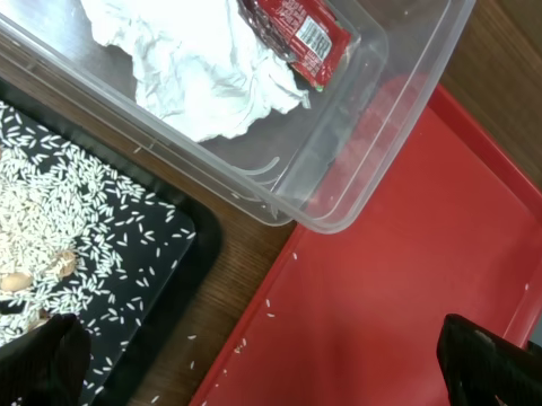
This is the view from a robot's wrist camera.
How far away is the black tray seen at <167, 265> from the hand's fingertips in mm?
Answer:
179
Where does the napkin seen at <202, 78> sit relative to the end effector, in its frame, along all three axes in mm? Positive means right and down and forward.
Answer:
[-41, -40, +187]
Distance the end effector must still advance to draw level with the red packet seen at <296, 27> in mm?
Answer:
221
lateral/vertical alignment correction for the red packet seen at <296, 27>
Give it in mm. Positive means right and down.
Answer:
[+24, -71]
